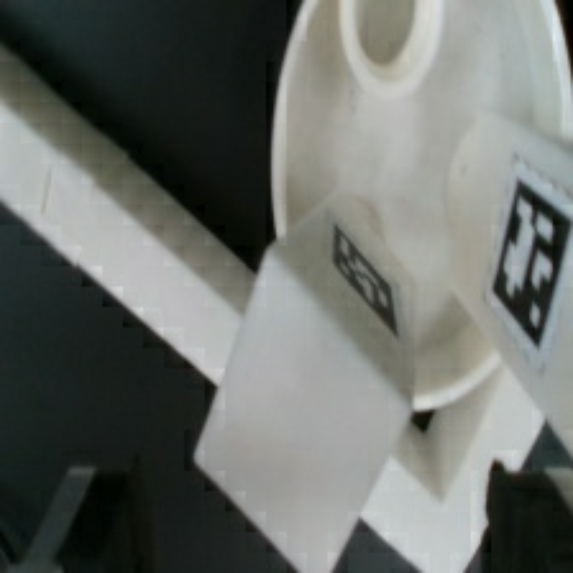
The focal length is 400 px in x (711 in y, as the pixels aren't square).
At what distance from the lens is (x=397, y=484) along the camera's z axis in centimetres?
16.3

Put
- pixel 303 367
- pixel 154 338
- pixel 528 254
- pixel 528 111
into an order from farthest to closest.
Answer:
pixel 154 338
pixel 528 111
pixel 528 254
pixel 303 367

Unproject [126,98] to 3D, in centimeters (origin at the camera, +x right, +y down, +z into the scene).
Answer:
(-6.8, -4.3, 16.9)

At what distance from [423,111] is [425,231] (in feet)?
0.089

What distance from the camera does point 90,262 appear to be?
0.150 meters

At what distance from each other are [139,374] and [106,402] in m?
0.020

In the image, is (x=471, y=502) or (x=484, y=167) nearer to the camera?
(x=484, y=167)

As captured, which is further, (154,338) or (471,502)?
(154,338)

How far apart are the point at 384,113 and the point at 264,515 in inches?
4.01

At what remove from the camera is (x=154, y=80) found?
0.549 feet

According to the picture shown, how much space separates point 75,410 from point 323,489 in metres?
0.160

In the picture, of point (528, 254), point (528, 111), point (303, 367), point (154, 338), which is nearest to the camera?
point (303, 367)

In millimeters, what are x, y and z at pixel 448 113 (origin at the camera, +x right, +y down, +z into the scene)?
(60, -36, 154)

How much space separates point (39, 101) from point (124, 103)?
30mm

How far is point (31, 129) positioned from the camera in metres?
0.143

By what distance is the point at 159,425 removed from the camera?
0.655 ft

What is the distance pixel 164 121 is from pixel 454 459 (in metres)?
0.143

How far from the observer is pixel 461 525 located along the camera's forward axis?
6.52 inches

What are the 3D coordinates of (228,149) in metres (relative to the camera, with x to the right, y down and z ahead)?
(-0.026, -0.032, 0.171)

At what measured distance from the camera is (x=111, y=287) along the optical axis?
15.2 cm

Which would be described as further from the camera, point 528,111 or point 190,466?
point 190,466

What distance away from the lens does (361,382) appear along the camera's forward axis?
0.269ft

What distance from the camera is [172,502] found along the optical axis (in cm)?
20.8
